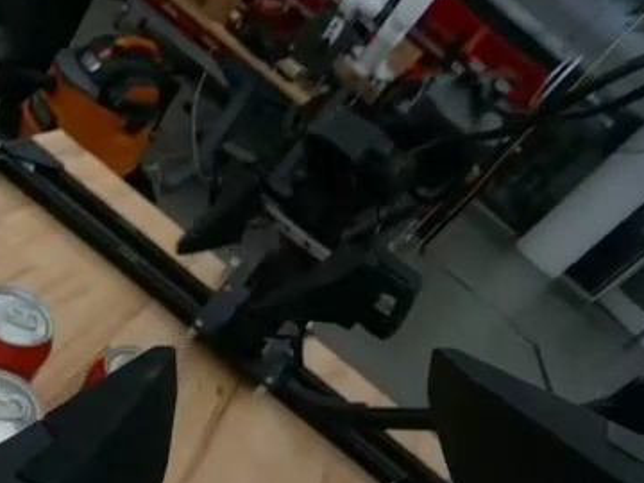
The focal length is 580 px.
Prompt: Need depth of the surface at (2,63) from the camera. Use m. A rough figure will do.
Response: The camera is 2.54 metres from the surface at (2,63).

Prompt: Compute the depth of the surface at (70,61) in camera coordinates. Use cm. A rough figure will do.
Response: Maybe 210 centimetres.

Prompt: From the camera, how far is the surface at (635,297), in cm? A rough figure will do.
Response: About 573 centimetres.

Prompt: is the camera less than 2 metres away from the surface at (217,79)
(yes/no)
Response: no

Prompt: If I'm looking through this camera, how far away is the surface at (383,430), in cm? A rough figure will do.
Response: Its depth is about 76 centimetres.

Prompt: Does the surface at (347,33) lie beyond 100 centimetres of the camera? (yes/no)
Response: yes

